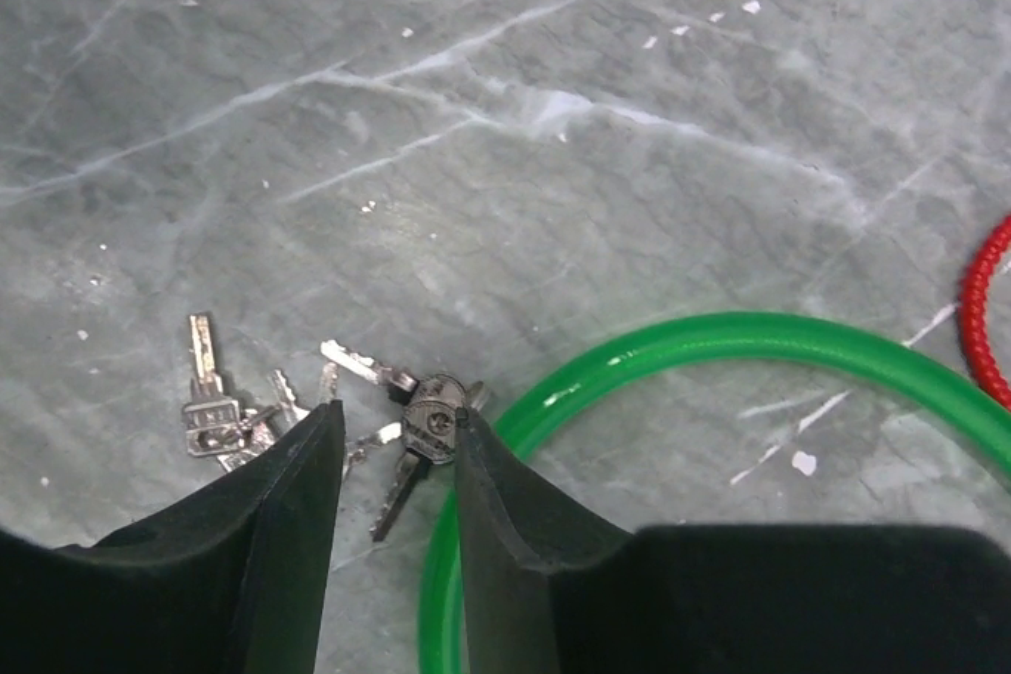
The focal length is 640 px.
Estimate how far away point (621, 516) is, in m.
0.182
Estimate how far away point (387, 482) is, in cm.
18.3
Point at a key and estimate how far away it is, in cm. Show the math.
Position in the image: (414, 466)
Opposite edges: (375, 542), (418, 457)
Span in the image = √((418 − 375)² + (542 − 457)²) = 95 px
Actual span ≈ 2.7 cm
Distance from the camera = focal length × actual span / span in the image = 640 × 2.7 / 95 = 18.2 cm
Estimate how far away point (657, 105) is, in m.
0.177
